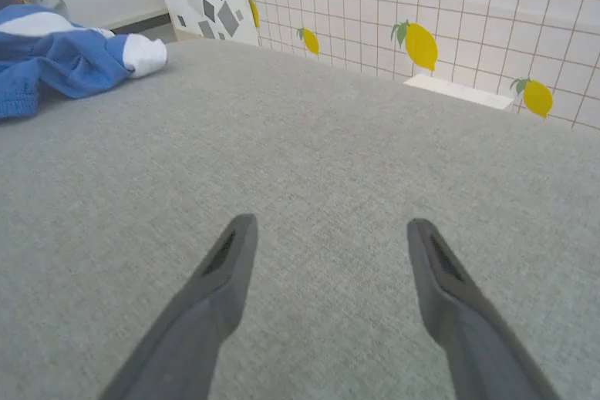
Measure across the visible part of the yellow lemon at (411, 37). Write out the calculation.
Real span: about 12.0 cm
Opposite edges: (398, 24), (436, 62)
Span in the image = sqrt((436 - 398)^2 + (62 - 24)^2) = 54 px
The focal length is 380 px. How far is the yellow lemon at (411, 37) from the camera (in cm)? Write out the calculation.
Depth = focal length * real span / span in the image = 380 * 12.0 / 54 = 84.4 cm
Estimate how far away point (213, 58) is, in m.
0.40
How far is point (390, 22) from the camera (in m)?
0.85
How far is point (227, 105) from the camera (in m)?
0.29
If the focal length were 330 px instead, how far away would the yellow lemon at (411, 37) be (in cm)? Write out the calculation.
Depth = focal length * real span / span in the image = 330 * 12.0 / 54 = 73.3 cm
